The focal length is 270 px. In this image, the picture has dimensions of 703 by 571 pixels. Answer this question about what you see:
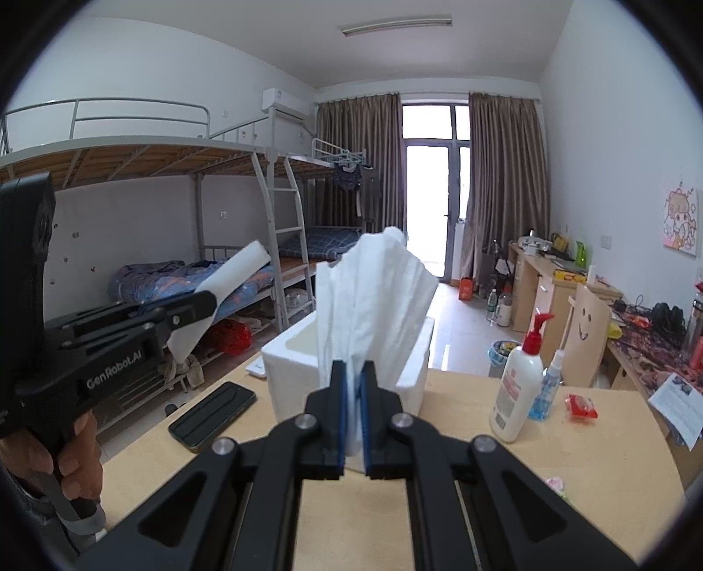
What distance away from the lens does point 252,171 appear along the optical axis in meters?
2.465

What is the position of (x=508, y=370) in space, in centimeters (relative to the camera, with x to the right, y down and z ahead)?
(22.2, 10.1, 32.8)

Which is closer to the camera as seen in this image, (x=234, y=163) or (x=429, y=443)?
(x=429, y=443)

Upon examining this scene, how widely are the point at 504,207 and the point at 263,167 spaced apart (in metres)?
2.828

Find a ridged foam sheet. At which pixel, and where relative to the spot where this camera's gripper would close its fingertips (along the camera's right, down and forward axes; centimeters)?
[374,290], offset (0.9, -4.0, -0.8)

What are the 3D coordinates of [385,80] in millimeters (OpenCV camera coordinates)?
(495, -3208, 2955)

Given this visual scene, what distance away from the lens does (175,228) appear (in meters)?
2.020

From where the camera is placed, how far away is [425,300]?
0.407ft

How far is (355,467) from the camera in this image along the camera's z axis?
29.7cm

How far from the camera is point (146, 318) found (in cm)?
12.0

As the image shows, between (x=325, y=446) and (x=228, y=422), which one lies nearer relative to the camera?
(x=325, y=446)

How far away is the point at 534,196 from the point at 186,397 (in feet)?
13.403

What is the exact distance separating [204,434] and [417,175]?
3.830 m

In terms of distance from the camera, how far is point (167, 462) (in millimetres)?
270

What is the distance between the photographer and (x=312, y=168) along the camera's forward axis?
2.595 m

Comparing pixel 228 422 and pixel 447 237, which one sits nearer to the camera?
pixel 228 422

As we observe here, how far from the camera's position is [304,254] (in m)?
2.083

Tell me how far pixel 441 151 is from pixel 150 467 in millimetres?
4030
